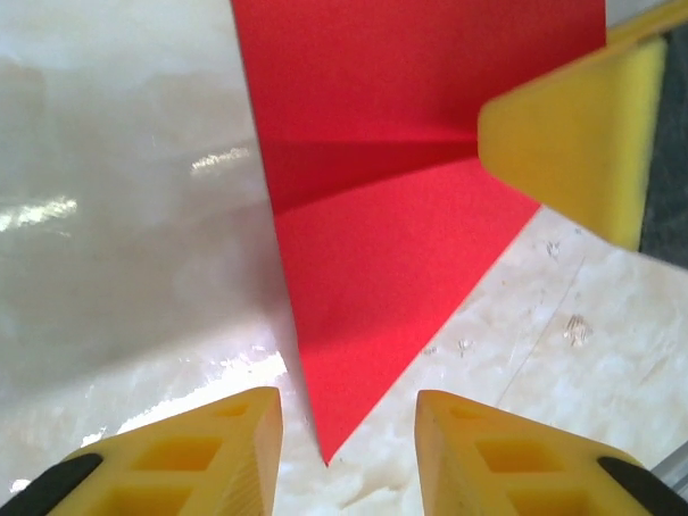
From the end effector fingertips to the red paper sheet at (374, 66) it is four inches.
